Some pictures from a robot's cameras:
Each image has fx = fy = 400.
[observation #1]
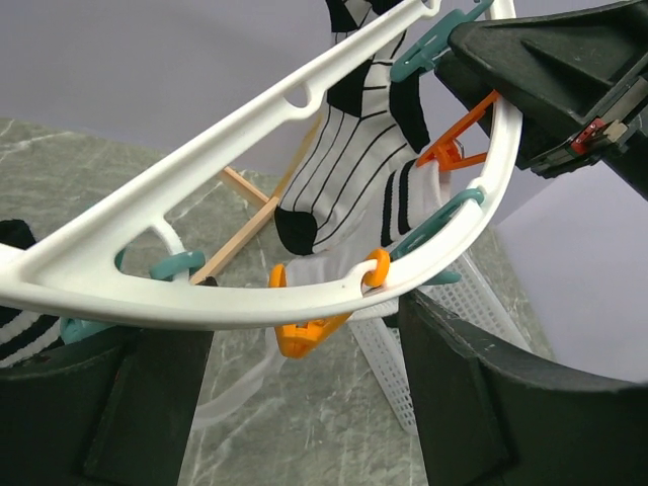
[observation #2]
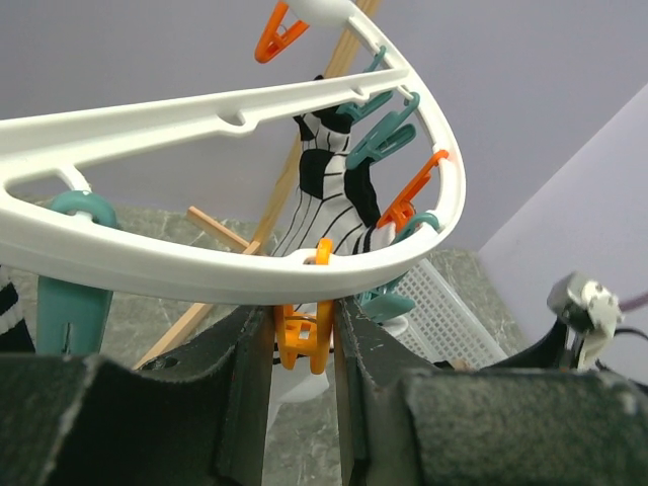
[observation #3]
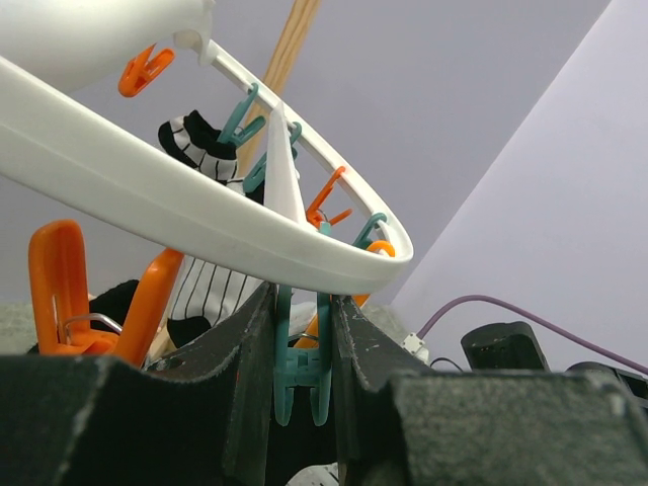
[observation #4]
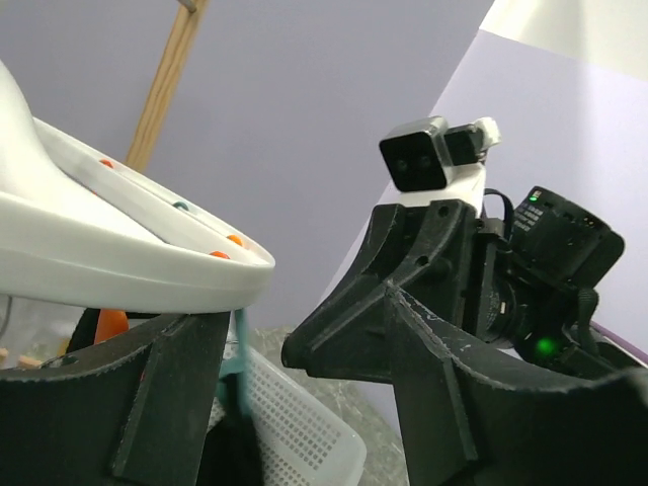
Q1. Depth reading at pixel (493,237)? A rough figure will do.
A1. 223 mm.

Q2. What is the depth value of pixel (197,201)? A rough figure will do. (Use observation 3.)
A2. 87 mm.

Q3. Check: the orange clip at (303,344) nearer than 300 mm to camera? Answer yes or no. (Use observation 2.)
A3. Yes.

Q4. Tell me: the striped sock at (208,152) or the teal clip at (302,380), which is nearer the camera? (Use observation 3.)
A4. The teal clip.

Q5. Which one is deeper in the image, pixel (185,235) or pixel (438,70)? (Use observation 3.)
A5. Pixel (438,70).

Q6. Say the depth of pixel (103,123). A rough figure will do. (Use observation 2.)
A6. 101 mm.

